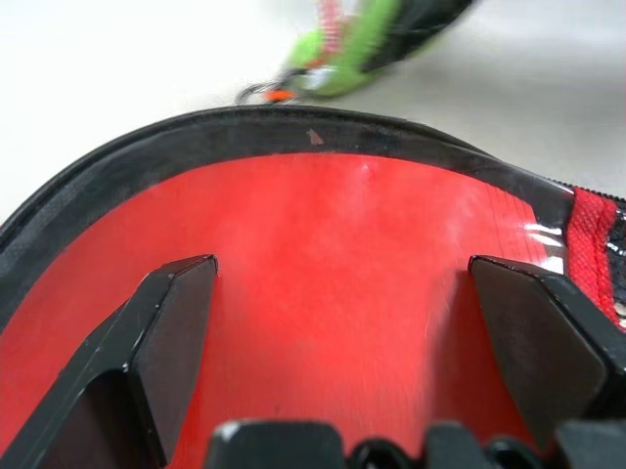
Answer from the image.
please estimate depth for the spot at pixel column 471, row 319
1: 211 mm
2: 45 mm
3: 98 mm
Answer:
3
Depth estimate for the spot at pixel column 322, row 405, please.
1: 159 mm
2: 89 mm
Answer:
2
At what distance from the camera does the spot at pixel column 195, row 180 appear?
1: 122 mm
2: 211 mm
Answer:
1
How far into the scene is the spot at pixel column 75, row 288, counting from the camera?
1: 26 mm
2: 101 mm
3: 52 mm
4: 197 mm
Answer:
2
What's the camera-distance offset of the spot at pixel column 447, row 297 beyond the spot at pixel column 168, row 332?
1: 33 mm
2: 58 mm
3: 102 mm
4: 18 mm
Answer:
1
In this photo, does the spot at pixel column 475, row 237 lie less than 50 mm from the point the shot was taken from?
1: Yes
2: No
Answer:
2
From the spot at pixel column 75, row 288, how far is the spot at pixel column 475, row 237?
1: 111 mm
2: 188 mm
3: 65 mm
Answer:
1
